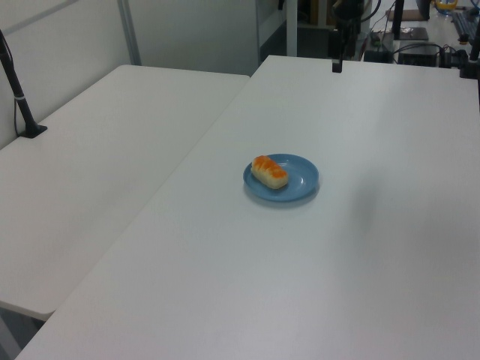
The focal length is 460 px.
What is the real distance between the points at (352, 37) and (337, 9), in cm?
11.4
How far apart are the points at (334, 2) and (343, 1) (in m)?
0.021
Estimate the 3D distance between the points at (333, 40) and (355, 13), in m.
0.069
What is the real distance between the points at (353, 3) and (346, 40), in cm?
7.7
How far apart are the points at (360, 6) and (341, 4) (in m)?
0.041
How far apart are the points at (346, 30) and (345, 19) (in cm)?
3.2
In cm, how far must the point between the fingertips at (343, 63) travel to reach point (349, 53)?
4.3
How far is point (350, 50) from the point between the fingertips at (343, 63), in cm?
4.5
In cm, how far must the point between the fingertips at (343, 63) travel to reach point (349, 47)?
4.7
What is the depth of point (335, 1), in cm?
95.1
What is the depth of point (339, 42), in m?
0.965
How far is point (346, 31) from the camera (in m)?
0.991
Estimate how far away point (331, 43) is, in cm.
97.3
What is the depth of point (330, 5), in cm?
97.1
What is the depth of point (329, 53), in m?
0.986
